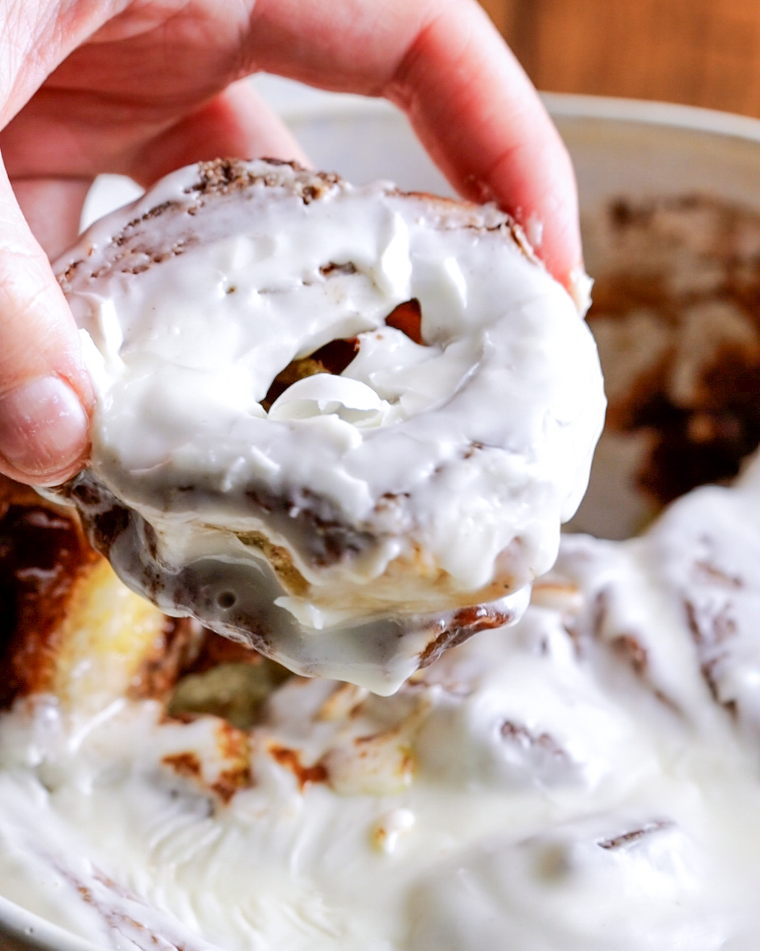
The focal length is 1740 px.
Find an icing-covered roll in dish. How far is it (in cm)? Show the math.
Pixel: (328, 411)
Edge pixels: (78, 243), (549, 563)
Size in the image = √((549 − 78)² + (563 − 243)²) = 569 px
Real size ≈ 8.0 cm
Depth = focal length × real size ÷ size in the image = 1740 × 8.0 ÷ 569 = 24.5 cm
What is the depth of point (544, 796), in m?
0.283
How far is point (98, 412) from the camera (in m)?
0.238
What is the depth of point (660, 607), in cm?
31.4
